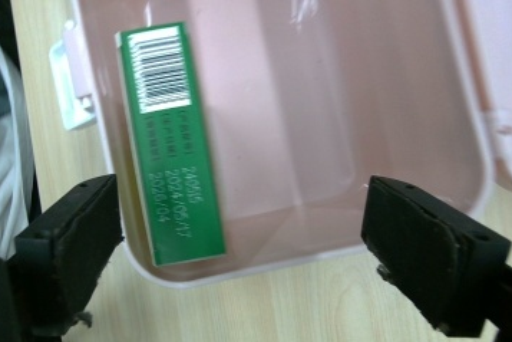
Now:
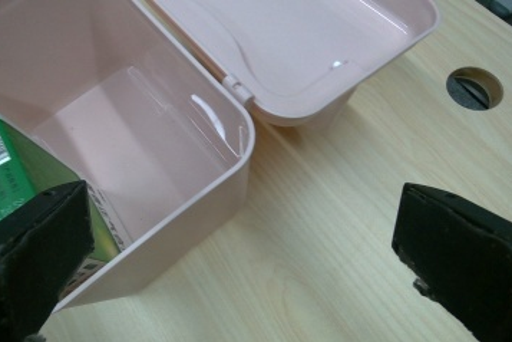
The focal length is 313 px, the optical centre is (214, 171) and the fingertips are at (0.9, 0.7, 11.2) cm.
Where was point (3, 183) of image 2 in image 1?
[175, 135]
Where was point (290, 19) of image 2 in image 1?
out of view
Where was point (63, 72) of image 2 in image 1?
out of view
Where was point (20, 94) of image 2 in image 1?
out of view
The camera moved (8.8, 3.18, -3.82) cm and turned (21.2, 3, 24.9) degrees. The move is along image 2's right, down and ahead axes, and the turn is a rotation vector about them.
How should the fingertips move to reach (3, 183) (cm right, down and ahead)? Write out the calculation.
Same point in image 1: (175, 135)
Lens distortion: small
With the camera's turn undone = (175, 135) rotated by (-21.2, -3, -24.9) degrees = (171, 274)
Disparity in x = 171 - 3 = 168 px
Pixels from centre = 171 - 214 = -43 px
Depth = (focal length * move right - pixels from centre * move ahead) / disparity = (313 * 8.8 - (-43) * (-3.82)) / 168 = (2754.4 - 164.26) / 168 = 2590.14 / 168 = 15.4 cm
Right of the camera = (x - centre x) * depth / focal length = (3 - 214) * 15.4 / 313 = -10.4 cm
Down from the camera = (y - centre y) * depth / focal length = (183 - 171) * 15.4 / 313 = 0.6 cm
From the fingertips = (right, down, depth) - fingertips = (-10.4, 0.6, 15.4) - (0.9, 0.7, 11.2) = (-11.3, -0.1, 4.2) cm
Between the fingers? no
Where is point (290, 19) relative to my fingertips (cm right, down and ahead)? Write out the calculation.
Same point in image 1: out of view, so can't triangulate
Depth by eye: about 23.5 cm
Right of the camera = (x - centre x) * depth / focal length = (290 - 214) * 23.5 / 313 = 5.7 cm
Down from the camera = (y - centre y) * depth / focal length = (19 - 171) * 23.5 / 313 = -11.4 cm
From the fingertips = (right, down, depth) - fingertips = (5.7, -11.4, 23.5) - (0.9, 0.7, 11.2) = (4.8, -12.1, 12.3) cm
Between the fingers? no
